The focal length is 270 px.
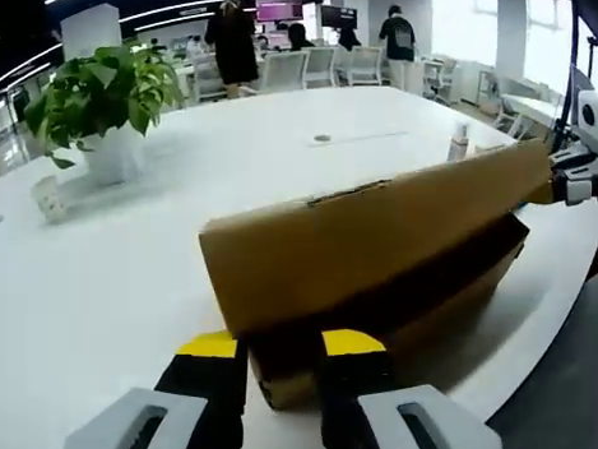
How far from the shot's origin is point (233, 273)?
0.290 feet

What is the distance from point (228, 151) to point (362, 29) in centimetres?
687.4

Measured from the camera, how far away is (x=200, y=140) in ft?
2.101

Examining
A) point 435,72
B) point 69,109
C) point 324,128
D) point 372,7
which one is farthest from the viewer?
point 372,7

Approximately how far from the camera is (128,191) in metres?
0.455

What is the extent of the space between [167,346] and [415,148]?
606 mm

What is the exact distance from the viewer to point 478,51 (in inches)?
137.58

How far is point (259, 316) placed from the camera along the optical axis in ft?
0.311

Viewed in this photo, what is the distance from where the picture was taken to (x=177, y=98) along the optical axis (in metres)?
0.518

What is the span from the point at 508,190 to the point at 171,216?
42.2 cm

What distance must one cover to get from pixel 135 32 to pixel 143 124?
6724 mm

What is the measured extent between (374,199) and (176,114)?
101.6cm

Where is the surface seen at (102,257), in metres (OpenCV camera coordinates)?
(-0.283, 0.052, 0.315)

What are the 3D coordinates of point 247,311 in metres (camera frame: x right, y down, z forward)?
(-0.018, 0.032, 0.093)

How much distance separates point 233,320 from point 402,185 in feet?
0.280

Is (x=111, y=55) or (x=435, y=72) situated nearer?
(x=111, y=55)

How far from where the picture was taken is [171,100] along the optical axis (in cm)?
51.1

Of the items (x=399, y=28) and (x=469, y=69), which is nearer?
(x=399, y=28)

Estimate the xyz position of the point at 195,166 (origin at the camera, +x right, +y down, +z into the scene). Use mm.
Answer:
(-214, -120, 523)

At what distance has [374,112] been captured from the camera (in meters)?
0.786

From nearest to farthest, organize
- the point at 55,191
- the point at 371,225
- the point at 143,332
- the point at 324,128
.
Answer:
1. the point at 371,225
2. the point at 143,332
3. the point at 55,191
4. the point at 324,128

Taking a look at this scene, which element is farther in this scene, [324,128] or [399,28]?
[399,28]

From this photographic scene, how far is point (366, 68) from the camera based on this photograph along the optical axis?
2946 mm
